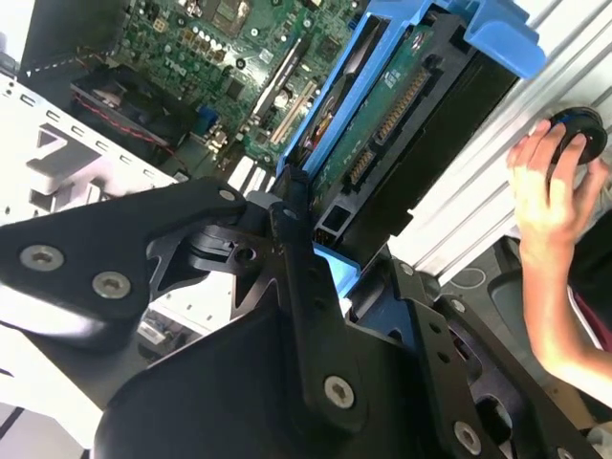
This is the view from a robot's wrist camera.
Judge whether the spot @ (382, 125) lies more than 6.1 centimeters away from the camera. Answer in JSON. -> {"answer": true}
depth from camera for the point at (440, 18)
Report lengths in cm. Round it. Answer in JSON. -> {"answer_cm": 11}
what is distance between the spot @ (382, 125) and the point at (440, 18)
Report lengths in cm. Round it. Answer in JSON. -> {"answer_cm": 3}
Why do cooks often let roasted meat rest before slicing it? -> Resting helps the meat hold on to more of its juices when it is cut.
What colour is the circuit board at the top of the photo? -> The circuit board is green.
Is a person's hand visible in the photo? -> Yes, a person's hand and forearm can be seen on the right side.
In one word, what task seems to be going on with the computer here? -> Disassembly
